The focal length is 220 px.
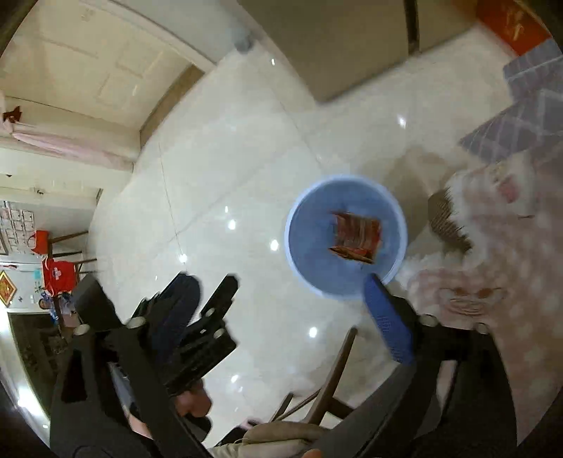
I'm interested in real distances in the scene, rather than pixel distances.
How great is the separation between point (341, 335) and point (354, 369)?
0.158 metres

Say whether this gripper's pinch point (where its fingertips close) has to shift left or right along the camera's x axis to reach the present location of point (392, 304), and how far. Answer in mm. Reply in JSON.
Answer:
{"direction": "right", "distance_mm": 49}

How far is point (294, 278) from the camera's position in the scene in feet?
2.463

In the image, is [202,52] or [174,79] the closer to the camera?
[202,52]

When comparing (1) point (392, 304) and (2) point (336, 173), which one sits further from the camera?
(2) point (336, 173)

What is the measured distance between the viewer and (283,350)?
757mm

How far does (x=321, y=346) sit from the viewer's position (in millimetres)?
688

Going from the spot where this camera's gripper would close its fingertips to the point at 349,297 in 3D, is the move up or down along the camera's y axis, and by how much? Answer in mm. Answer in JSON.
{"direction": "down", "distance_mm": 124}

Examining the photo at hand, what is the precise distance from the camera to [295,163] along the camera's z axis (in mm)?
768

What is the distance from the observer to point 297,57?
451 millimetres

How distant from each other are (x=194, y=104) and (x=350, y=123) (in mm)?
935

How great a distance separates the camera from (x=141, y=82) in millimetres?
1082

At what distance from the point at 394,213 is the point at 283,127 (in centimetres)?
56.8

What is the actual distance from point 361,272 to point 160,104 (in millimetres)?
1721

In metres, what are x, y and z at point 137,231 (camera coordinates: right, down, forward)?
(-1.046, 0.100, 1.316)

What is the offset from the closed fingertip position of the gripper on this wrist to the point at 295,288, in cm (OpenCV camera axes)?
(4.3, 21.4, 61.7)

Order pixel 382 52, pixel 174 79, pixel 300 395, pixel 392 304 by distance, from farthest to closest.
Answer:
pixel 174 79 > pixel 300 395 > pixel 382 52 > pixel 392 304

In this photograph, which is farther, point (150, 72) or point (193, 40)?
point (150, 72)

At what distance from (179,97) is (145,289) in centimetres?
133.8

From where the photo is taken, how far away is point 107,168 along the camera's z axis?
124.1 cm

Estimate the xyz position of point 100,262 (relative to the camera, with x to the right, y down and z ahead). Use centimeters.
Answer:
(-217.0, 53.9, 187.4)

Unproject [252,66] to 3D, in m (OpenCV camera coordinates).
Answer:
(-0.155, -0.764, 0.900)

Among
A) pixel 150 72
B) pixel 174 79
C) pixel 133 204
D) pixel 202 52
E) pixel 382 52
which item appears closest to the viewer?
pixel 382 52

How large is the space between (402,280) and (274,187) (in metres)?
0.550

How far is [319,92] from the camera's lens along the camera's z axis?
61.3 cm

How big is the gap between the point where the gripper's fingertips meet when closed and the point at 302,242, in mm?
375

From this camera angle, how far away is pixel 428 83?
1.758ft
